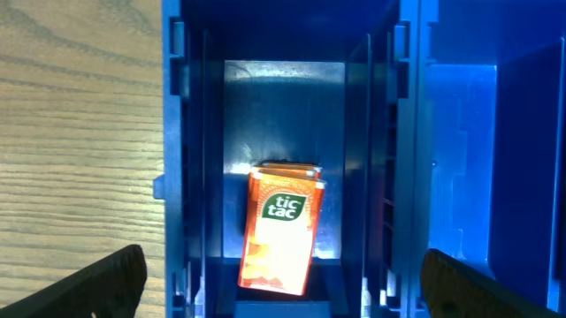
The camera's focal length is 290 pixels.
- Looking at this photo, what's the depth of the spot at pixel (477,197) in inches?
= 7.6
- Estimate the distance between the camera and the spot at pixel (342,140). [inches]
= 7.4
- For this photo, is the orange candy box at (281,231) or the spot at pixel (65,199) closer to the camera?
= orange candy box at (281,231)
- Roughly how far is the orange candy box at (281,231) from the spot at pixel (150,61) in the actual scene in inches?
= 5.7
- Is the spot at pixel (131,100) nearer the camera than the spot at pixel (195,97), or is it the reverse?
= spot at pixel (195,97)
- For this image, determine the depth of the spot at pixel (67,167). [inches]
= 7.7
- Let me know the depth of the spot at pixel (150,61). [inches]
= 7.6
